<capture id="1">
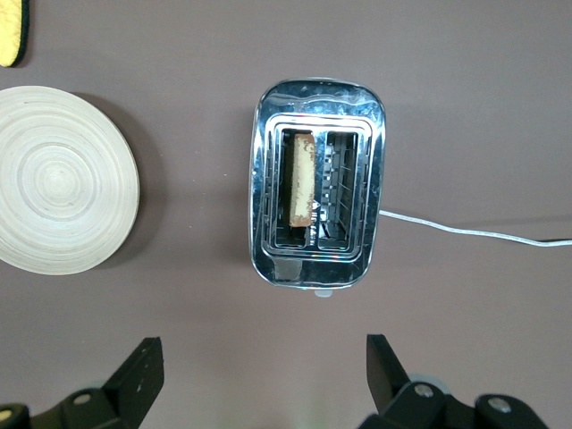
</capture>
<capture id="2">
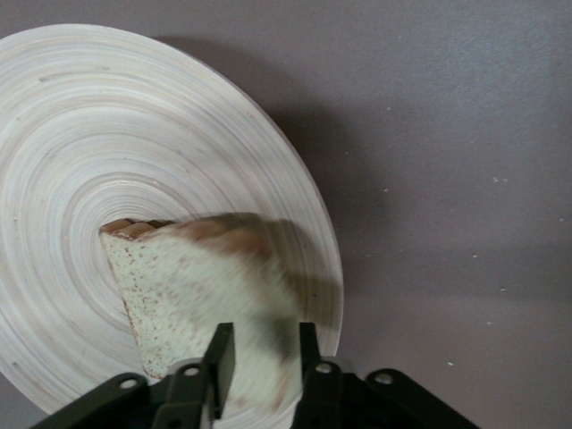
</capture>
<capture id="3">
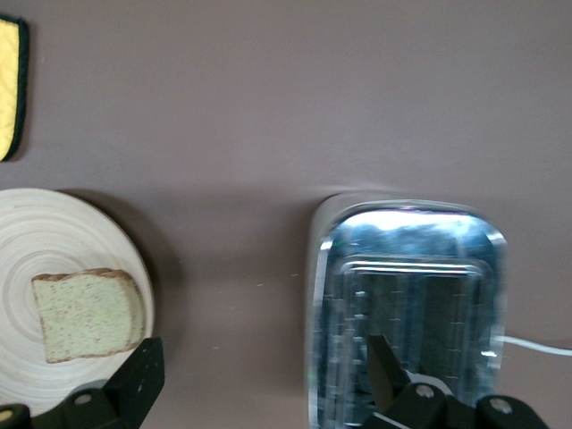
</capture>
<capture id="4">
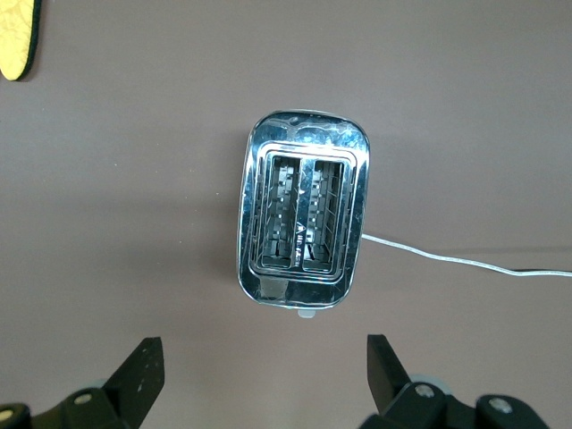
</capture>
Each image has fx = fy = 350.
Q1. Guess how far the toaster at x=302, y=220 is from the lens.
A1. 42.9 centimeters.

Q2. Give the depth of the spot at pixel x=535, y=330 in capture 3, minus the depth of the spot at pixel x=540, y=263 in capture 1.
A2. -14.1 centimeters.

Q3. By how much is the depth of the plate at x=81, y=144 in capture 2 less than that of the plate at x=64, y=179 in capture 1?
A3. 35.3 centimeters.

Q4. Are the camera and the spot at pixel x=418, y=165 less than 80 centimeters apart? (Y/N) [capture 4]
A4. Y.

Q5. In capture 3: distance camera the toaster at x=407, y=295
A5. 28.0 centimeters.

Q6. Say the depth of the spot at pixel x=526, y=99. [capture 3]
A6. 42.9 centimeters.

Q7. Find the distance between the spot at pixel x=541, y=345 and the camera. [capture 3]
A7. 46.3 centimeters.

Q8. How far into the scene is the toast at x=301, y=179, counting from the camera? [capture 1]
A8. 36.1 centimeters.

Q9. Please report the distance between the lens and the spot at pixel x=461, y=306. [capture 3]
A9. 28.6 centimeters.

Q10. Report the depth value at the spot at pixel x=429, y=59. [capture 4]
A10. 57.3 centimeters.

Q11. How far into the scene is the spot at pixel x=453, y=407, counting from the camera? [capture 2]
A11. 24.3 centimeters.

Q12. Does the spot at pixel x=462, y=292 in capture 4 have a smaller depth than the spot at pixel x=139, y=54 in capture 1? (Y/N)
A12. N.

